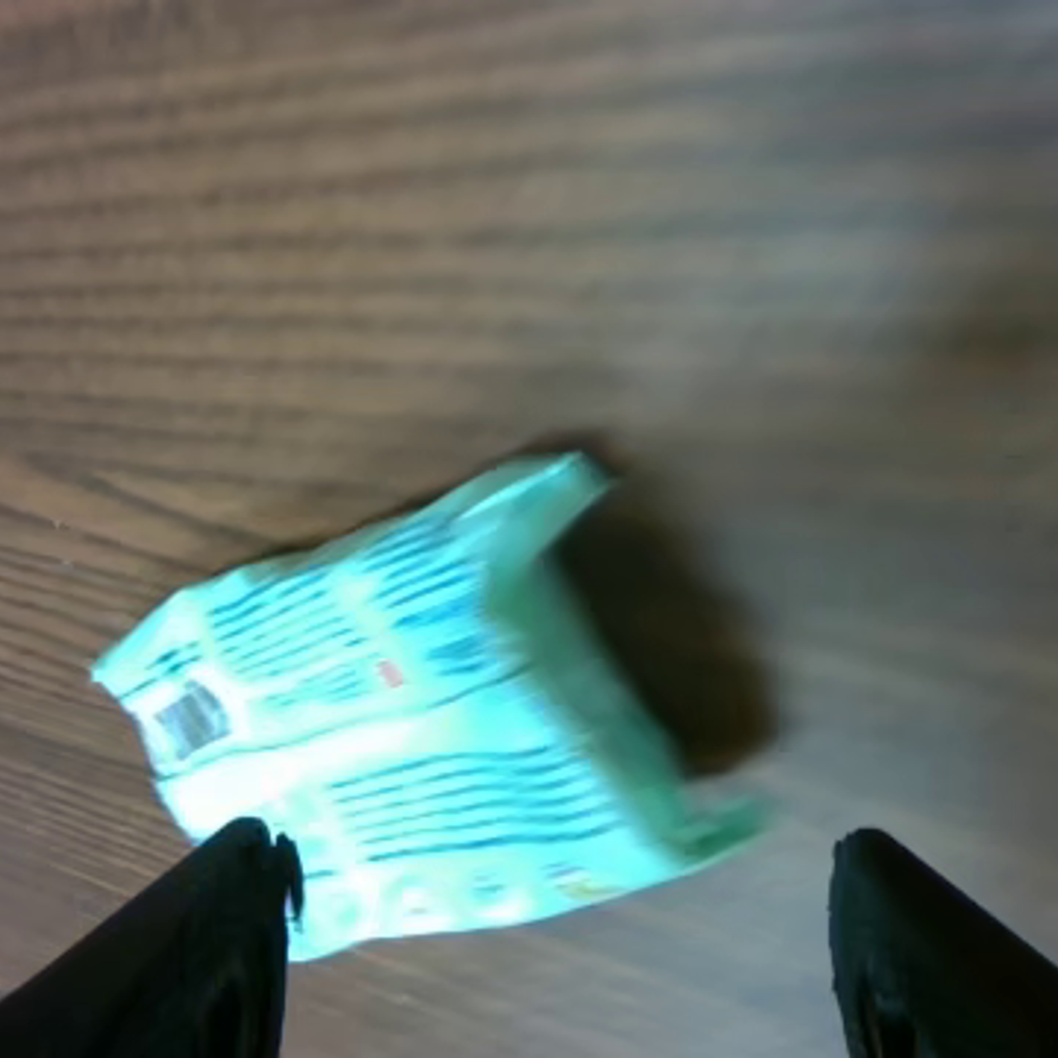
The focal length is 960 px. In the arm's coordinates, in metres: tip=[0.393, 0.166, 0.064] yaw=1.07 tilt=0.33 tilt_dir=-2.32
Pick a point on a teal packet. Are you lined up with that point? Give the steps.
Teal packet: at (377, 700)
Going straight down, the gripper lands at: (718, 600)
Offset right in the picture ≈ -0.051 m
Offset up in the picture ≈ -0.015 m
Picture right, in the arm's axes = (cos(yaw), sin(yaw)) = (cos(1.07), sin(1.07)) = (0.480, 0.877)
Picture up, in the arm's axes = (-sin(yaw), cos(yaw)) = (-0.877, 0.480)
Move = offset right × picture right + offset up × picture up = -0.051 × (0.480, 0.877) + (-0.015) × (-0.877, 0.480) = (-0.011, -0.052) m
Goal = tip + move = (0.393, 0.166) + (-0.011, -0.052) = (0.382, 0.114) m
Distance to move = √((-0.011)² + (-0.052)²) = 0.053 m
Lined up (within 0.02 m)? 0.053 ≥ 0.02, so no
